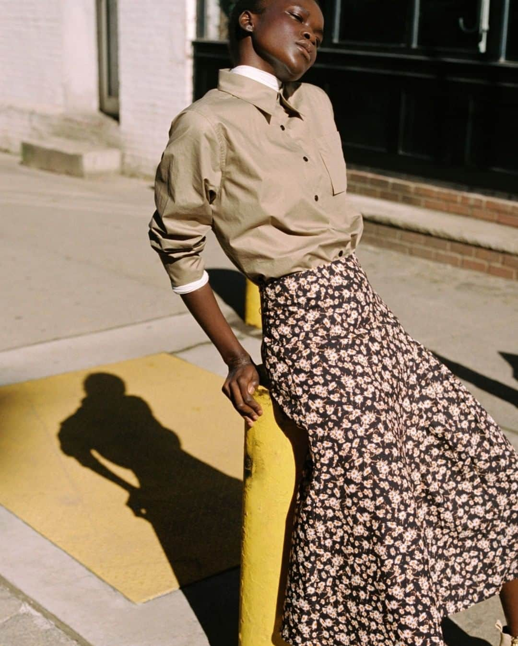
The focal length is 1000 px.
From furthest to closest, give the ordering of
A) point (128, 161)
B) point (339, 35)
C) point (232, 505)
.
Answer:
point (128, 161)
point (339, 35)
point (232, 505)

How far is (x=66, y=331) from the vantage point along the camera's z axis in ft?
19.9

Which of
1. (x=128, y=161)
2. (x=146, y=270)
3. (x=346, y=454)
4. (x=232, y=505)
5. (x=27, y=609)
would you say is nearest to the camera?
(x=346, y=454)

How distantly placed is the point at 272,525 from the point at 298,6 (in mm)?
1360

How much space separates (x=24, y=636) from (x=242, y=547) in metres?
0.81

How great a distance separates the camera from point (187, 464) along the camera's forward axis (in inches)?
171

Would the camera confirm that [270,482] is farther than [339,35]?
No

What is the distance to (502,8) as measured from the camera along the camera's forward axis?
756cm

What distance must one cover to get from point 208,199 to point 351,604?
1.10 metres

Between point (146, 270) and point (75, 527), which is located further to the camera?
point (146, 270)

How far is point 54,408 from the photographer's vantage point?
16.1 ft

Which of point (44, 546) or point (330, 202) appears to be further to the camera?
point (44, 546)

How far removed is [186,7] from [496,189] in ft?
14.1

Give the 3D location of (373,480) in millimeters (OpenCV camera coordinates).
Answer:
(286, 392, 2492)

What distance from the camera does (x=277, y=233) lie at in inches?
98.1

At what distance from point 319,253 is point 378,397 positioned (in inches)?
15.4

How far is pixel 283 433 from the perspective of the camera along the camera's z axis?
8.70 feet

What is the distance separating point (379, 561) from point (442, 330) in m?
3.87

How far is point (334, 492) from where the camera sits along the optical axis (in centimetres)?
253

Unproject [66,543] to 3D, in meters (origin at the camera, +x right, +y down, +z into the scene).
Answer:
(-0.71, 0.81, 3.68)

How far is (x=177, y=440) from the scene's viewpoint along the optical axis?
458 cm

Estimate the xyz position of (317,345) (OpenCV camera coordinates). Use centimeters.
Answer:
(15, 6, 252)

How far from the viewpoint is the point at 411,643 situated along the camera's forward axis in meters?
2.52
